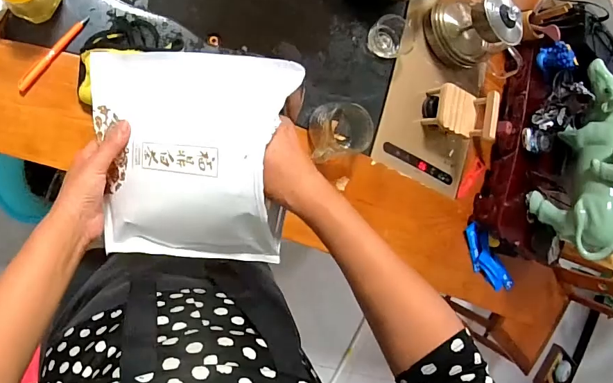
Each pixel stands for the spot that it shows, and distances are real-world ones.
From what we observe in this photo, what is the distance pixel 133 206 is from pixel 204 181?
4.12 inches

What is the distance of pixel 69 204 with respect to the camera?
37.9 centimetres

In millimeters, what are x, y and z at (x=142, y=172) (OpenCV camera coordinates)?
(-166, -21, 415)

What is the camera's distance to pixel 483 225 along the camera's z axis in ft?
2.419

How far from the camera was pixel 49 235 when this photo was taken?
0.362m

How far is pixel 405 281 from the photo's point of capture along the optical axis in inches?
14.44

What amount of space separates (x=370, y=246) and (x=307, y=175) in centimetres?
8.3

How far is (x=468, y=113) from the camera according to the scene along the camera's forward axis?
0.688m

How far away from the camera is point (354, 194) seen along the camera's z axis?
689 mm

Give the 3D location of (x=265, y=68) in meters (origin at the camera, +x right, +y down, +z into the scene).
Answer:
(-0.034, -0.116, 0.393)

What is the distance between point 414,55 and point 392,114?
0.117m

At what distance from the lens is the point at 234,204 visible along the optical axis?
15.08 inches

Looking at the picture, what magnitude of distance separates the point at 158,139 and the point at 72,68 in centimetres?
24.7

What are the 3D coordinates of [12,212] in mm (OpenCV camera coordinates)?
(-789, 37, 960)

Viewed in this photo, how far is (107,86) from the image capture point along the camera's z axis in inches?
16.85

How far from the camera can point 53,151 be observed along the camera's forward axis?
1.684 feet

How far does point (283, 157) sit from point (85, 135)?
32.1 cm

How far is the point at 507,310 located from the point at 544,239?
0.740ft
